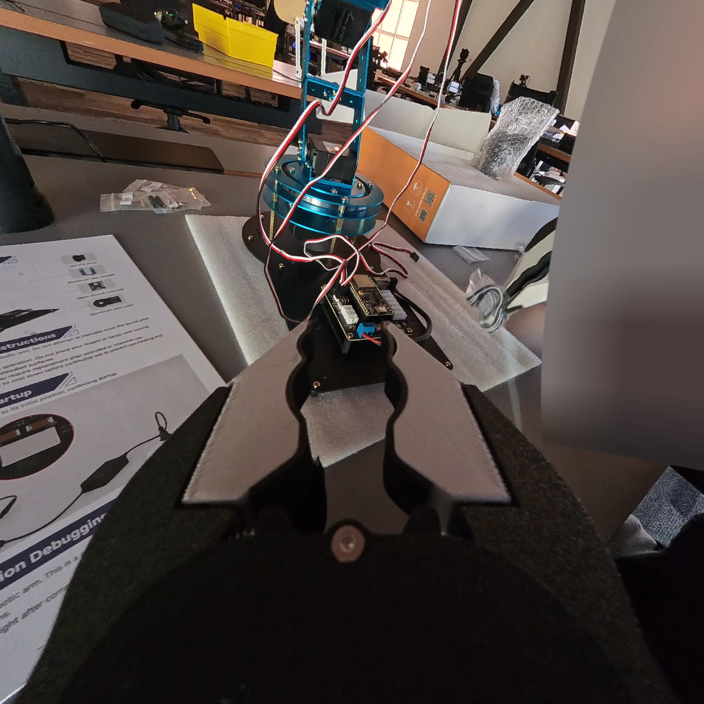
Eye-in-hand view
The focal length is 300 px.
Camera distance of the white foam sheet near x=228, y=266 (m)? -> Around 0.283 m.
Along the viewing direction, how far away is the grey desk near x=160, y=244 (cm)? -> That's 28.8 cm.
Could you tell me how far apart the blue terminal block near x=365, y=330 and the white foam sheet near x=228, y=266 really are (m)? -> I'd say 0.157 m.
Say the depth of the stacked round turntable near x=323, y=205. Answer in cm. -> Maybe 26.7 cm.
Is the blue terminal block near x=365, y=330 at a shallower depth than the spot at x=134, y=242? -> yes
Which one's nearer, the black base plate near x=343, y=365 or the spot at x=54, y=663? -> The spot at x=54, y=663.
